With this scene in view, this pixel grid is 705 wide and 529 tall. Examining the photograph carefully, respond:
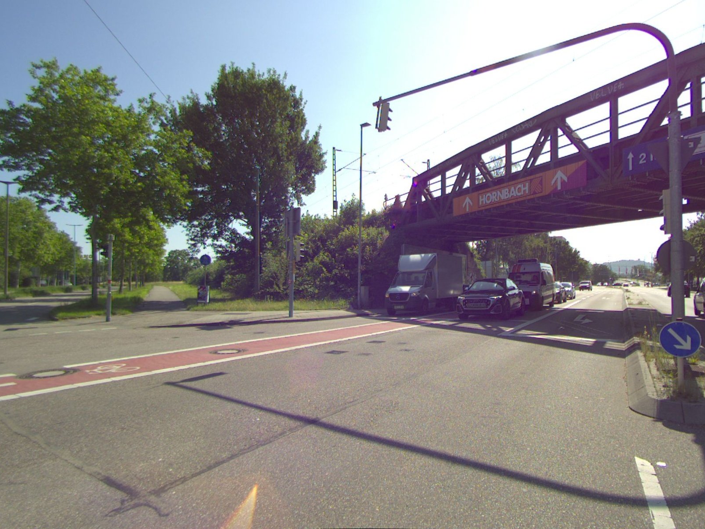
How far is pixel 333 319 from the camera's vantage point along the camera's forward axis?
18.7 m

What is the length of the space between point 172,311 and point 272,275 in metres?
7.37

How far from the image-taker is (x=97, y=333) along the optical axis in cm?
1447

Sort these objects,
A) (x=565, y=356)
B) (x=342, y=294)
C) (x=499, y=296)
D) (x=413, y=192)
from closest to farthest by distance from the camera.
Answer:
1. (x=565, y=356)
2. (x=499, y=296)
3. (x=342, y=294)
4. (x=413, y=192)

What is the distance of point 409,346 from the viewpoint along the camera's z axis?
10.5 meters

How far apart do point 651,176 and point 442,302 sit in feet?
44.5

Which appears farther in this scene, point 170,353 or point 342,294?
point 342,294

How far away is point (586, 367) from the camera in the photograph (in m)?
7.74

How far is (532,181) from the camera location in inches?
773

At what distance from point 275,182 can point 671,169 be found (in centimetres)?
2691

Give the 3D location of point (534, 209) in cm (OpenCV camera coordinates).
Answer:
(965, -282, 2263)

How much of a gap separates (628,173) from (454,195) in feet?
37.4

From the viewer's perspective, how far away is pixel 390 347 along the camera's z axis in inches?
411

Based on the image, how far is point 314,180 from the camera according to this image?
39.1 metres

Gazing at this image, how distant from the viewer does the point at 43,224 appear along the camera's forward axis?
73.3 m

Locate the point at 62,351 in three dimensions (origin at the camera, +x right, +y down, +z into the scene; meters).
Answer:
(-6.97, 2.01, 10.72)

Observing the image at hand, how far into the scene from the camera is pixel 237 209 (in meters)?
30.5

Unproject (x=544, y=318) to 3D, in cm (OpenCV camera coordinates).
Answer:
(782, 212, 1733)

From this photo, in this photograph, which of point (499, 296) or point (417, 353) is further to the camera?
point (499, 296)

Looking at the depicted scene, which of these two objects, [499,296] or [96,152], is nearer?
[499,296]

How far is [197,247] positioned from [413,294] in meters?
19.7

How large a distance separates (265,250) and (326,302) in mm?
7851

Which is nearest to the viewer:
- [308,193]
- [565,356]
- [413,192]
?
[565,356]
